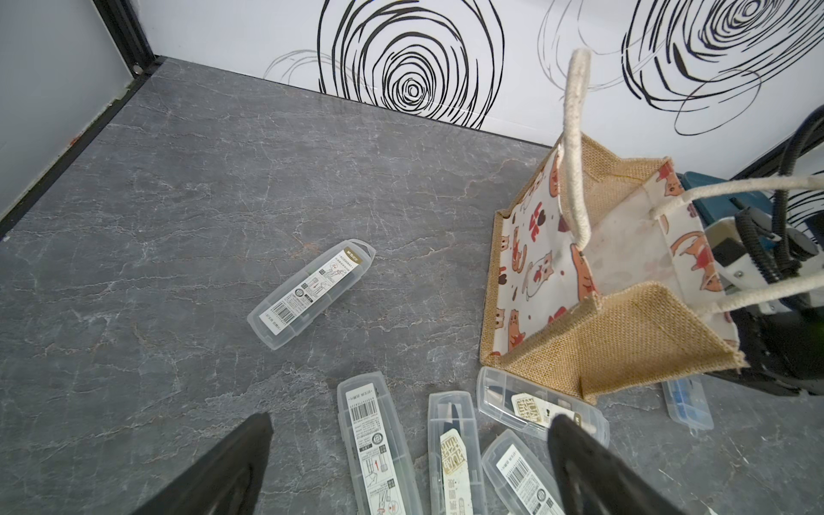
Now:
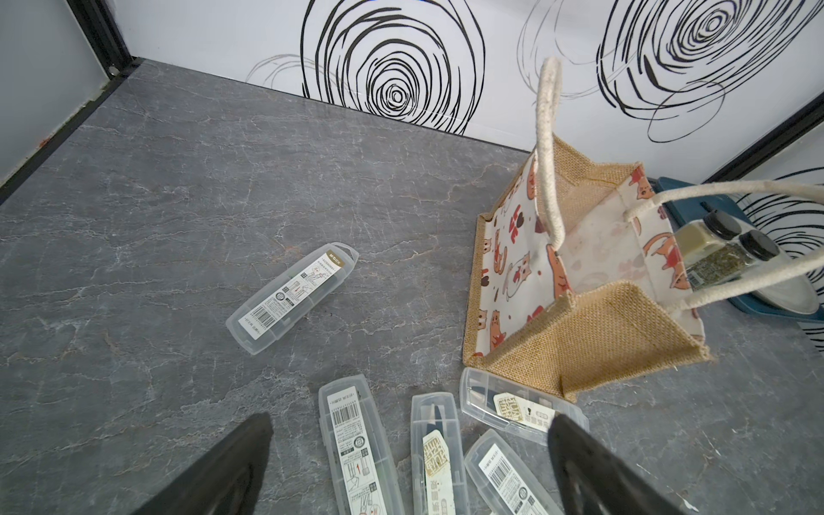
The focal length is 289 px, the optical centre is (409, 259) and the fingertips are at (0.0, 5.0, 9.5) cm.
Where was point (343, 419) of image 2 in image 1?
[361, 415]
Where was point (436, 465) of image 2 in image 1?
[453, 463]
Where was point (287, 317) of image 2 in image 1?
[306, 313]
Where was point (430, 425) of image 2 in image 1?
[447, 424]
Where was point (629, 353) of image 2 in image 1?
[655, 357]
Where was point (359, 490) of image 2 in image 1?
[378, 486]
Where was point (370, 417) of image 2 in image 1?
[388, 413]
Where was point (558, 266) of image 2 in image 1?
[583, 267]
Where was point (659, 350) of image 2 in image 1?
[688, 354]
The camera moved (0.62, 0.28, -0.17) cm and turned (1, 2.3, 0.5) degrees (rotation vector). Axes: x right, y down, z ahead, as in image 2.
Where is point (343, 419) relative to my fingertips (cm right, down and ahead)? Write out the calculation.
In image 1: (361, 415)
Lens distortion: small
With the camera's turn undone = (361, 415) rotated by (-1, -2.3, -0.5) degrees = (350, 423)
Parallax in x = 350 - 343 = 7 px, too small to triangulate
Depth by eye ≈ 23.6 cm
Right of the camera ≈ -5.5 cm
Down from the camera ≈ 12.2 cm
Offset = (right, down, depth) - fingertips = (-5.5, 12.2, 23.6) - (0.0, 5.0, 9.5) = (-5.5, 7.2, 14.1) cm
Between the fingers? no
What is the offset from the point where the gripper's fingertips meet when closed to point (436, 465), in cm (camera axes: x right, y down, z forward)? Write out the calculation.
In image 1: (453, 463)
Lens distortion: small
With the camera's turn undone = (453, 463) rotated by (-1, -2.3, -0.5) degrees = (443, 469)
Parallax in x = 443 - 436 = 7 px, too small to triangulate
Depth by eye ≈ 23.8 cm
Right of the camera ≈ 2.2 cm
Down from the camera ≈ 15.8 cm
Offset = (right, down, depth) - fingertips = (2.2, 15.8, 23.8) - (0.0, 5.0, 9.5) = (2.2, 10.8, 14.3) cm
Between the fingers? no
